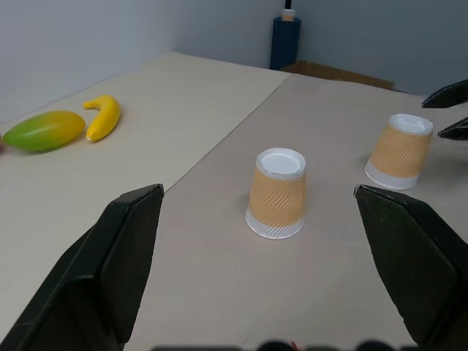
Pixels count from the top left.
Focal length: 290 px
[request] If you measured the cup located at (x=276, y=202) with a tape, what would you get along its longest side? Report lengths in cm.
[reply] 10.0 cm.
